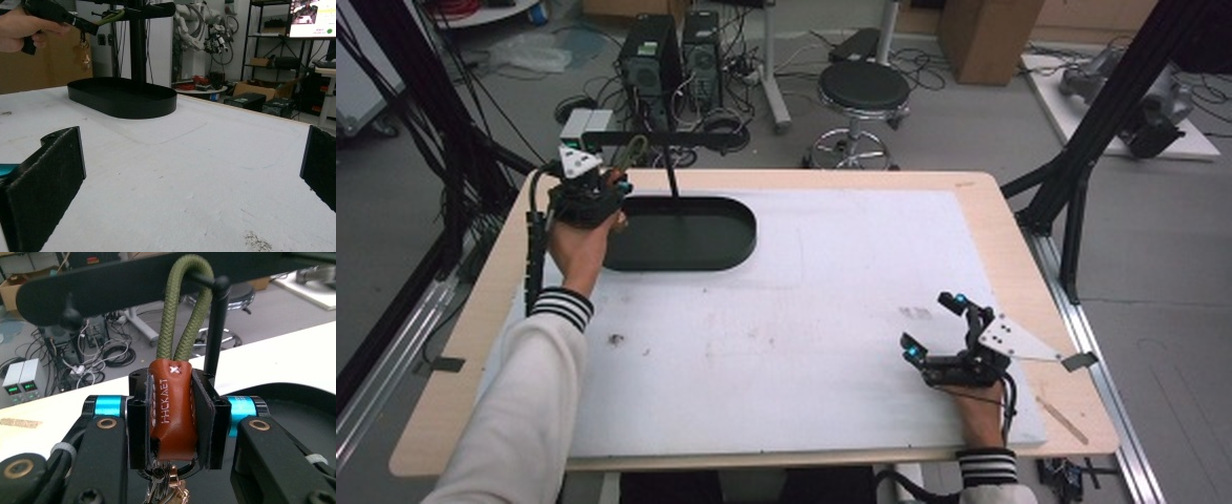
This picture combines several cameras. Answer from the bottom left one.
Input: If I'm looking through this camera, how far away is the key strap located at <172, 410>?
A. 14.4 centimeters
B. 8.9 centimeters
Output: B
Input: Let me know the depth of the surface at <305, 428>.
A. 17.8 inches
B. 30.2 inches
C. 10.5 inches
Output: C
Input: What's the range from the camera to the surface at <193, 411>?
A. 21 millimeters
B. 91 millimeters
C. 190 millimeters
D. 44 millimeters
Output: B
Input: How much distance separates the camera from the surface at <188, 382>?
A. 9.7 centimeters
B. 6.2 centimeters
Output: A
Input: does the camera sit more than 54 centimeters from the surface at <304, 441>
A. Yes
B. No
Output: B
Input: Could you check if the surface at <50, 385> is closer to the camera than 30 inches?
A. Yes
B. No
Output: B
